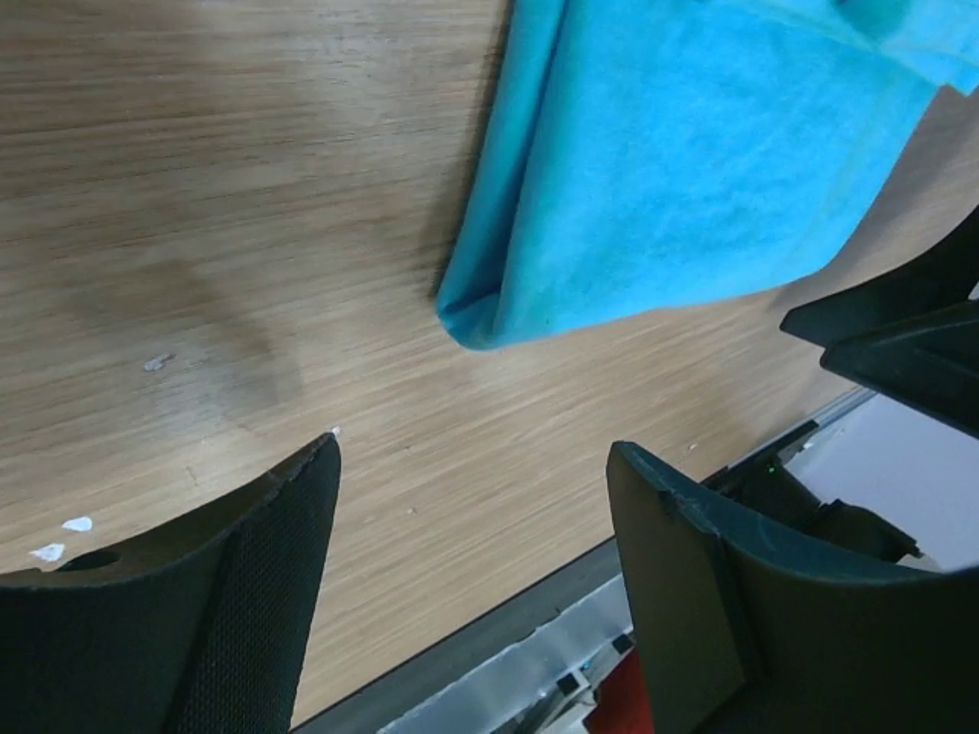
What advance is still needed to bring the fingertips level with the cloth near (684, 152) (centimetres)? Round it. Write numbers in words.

six centimetres

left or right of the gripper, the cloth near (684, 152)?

right

